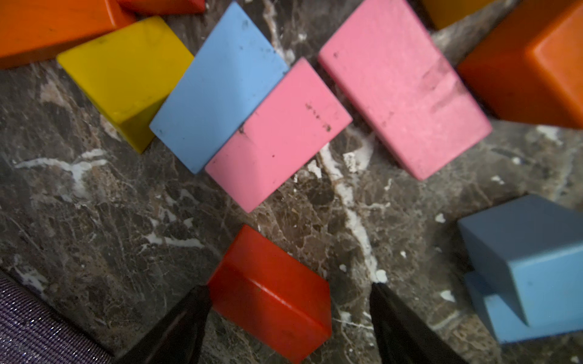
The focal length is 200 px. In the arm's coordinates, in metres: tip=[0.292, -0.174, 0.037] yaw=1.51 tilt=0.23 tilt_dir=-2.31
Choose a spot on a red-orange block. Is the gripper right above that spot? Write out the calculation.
Red-orange block: at (268, 293)
Going straight down, the gripper lands at: (286, 292)
Offset right in the image ≈ -0.007 m
Offset up in the image ≈ 0.005 m
Image right, in the arm's axes = (cos(yaw), sin(yaw)) = (cos(1.51), sin(1.51)) = (0.061, 0.998)
Image up, in the arm's axes = (-sin(yaw), cos(yaw)) = (-0.998, 0.061)
Move = offset right × image right + offset up × image up = -0.007 × (0.061, 0.998) + 0.005 × (-0.998, 0.061) = (-0.005, -0.007) m
New position = tip + move = (0.292, -0.174) + (-0.005, -0.007) = (0.287, -0.181) m
Distance to move = √((-0.005)² + (-0.007)²) = 0.009 m
Lined up (within 0.02 m)? 0.009 < 0.02, so yes
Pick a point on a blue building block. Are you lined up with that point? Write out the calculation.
Blue building block: at (237, 69)
Going straight down, the gripper lands at: (286, 292)
Offset right in the image ≈ -0.020 m
Offset up in the image ≈ 0.090 m
Image right, in the arm's axes = (cos(yaw), sin(yaw)) = (cos(1.51), sin(1.51)) = (0.061, 0.998)
Image up, in the arm's axes = (-sin(yaw), cos(yaw)) = (-0.998, 0.061)
Move = offset right × image right + offset up × image up = -0.020 × (0.061, 0.998) + 0.090 × (-0.998, 0.061) = (-0.091, -0.014) m
New position = tip + move = (0.292, -0.174) + (-0.091, -0.014) = (0.201, -0.188) m
Distance to move = √((-0.091)² + (-0.014)²) = 0.092 m
Lined up (within 0.02 m)? 0.092 ≥ 0.02, so no
